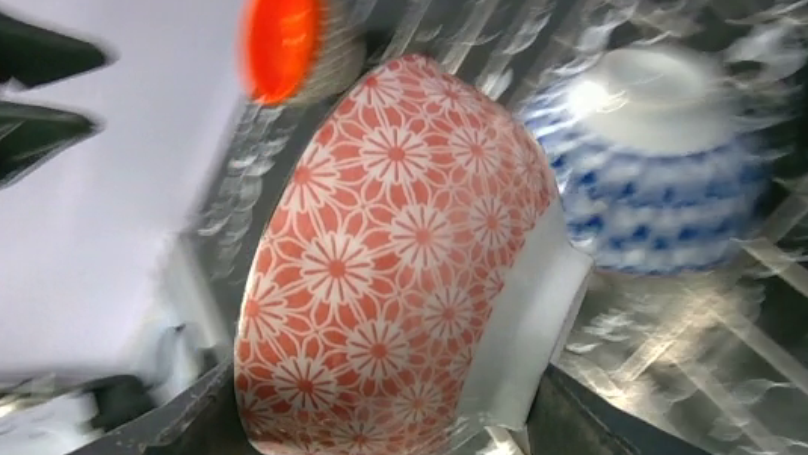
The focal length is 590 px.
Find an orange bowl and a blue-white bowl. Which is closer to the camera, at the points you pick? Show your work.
Orange bowl: at (286, 17), depth ≈ 54.1 cm
Blue-white bowl: at (660, 183), depth ≈ 21.1 cm
Compare the depths: 21.1 < 54.1
Answer: blue-white bowl
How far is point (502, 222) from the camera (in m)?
0.121
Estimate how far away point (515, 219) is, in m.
0.123
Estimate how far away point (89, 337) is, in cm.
87.5
